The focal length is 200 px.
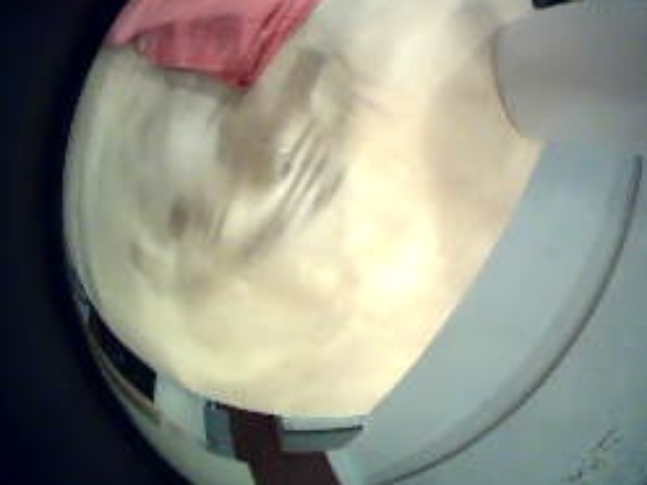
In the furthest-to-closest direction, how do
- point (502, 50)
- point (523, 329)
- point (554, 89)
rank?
point (523, 329), point (502, 50), point (554, 89)

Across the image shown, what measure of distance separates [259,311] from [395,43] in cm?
24.9

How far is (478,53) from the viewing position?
90 millimetres

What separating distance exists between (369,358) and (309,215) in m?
0.199

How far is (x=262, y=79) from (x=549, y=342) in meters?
0.766

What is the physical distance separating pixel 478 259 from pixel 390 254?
5.32 inches

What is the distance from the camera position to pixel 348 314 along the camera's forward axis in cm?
19.8

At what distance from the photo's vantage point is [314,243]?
163mm

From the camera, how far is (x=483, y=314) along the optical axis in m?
0.489

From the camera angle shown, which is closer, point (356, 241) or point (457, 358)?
point (356, 241)

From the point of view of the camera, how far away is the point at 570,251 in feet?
0.827

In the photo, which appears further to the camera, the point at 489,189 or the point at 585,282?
the point at 585,282

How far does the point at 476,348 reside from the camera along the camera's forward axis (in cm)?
48.6

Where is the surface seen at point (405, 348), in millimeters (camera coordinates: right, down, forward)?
(98, 150, 243)

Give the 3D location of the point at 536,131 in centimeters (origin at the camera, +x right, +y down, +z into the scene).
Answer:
(21.4, -11.6, 9.8)

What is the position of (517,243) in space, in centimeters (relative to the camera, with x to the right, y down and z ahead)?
(60.1, 3.5, 41.8)

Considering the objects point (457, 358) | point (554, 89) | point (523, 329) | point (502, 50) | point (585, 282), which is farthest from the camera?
point (457, 358)

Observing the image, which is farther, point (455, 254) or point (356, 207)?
point (455, 254)

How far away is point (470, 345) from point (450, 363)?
113 mm

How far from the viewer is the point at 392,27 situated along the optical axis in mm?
89

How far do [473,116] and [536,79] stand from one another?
0.073 m

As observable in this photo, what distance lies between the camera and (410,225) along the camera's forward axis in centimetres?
16.4

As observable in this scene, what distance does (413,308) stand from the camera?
211 millimetres
